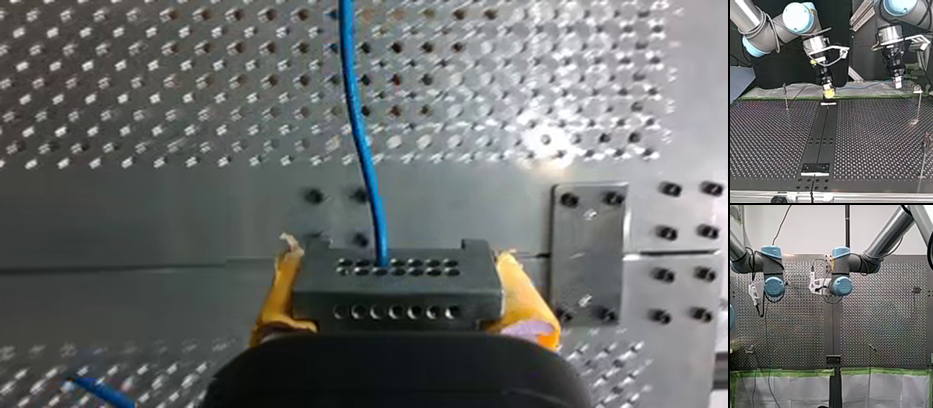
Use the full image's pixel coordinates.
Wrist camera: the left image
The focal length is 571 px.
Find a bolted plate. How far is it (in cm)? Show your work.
Pixel: (590, 246)
Edge pixels: (582, 324), (589, 182)
Size in pixels = √((589 − 582)² + (324 − 182)²) = 142 px
Physical size ≈ 10.0 cm
Distance from the camera = focal length × physical size / size in pixels = 571 × 10.0 / 142 = 40.2 cm
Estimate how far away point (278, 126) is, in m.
0.369
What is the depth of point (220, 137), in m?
0.368
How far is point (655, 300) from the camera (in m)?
0.404
